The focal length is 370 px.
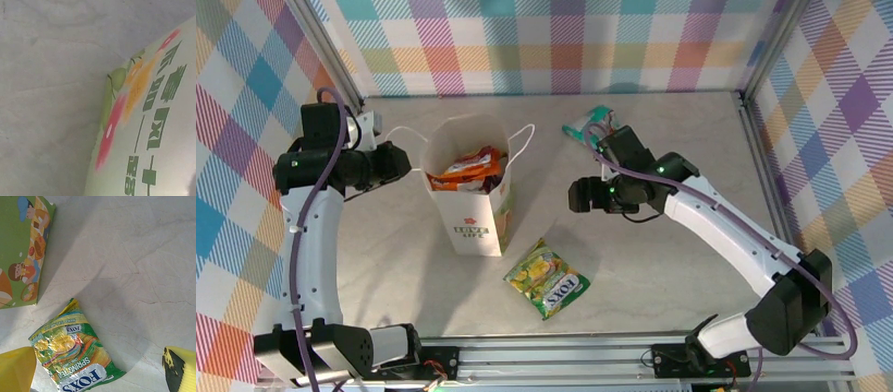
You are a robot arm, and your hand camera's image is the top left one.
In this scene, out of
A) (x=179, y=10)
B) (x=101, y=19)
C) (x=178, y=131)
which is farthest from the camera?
(x=179, y=10)

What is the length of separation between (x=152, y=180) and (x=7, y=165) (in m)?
0.225

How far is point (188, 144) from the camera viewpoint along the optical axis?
0.430 feet

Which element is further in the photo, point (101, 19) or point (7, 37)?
point (101, 19)

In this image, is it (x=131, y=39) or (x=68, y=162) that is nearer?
(x=68, y=162)

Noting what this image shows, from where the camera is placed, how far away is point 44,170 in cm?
35.5

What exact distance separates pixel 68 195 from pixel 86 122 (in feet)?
0.244

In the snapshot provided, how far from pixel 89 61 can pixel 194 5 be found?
157 millimetres

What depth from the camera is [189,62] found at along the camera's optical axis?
162 millimetres

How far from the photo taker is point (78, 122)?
1.228 ft

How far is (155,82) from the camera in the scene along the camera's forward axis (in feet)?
0.640

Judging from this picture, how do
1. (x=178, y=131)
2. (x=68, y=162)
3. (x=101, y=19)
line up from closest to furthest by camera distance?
(x=178, y=131), (x=68, y=162), (x=101, y=19)

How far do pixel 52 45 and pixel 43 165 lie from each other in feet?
0.397

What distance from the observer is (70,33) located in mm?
391

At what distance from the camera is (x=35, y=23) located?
38.2 centimetres

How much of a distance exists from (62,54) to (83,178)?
0.127 metres

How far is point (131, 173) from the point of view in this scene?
175mm

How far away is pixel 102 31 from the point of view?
402 millimetres

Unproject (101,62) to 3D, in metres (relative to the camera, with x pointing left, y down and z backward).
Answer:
(-0.004, -0.036, -0.395)

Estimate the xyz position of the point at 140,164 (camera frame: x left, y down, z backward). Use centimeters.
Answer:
(-2.0, 3.1, -16.6)

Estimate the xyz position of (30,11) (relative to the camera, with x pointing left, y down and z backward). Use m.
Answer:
(0.066, -0.085, -0.383)

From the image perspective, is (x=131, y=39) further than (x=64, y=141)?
Yes

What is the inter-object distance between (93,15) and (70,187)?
0.182 meters
